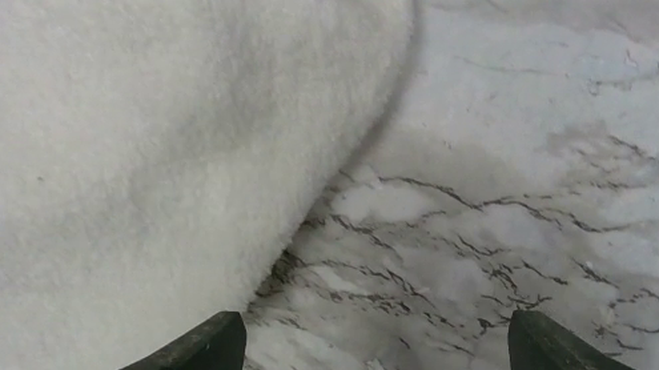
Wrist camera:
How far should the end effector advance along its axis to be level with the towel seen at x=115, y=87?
7.4cm.

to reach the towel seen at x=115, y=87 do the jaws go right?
No.

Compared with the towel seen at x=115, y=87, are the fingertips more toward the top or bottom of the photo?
Bottom.

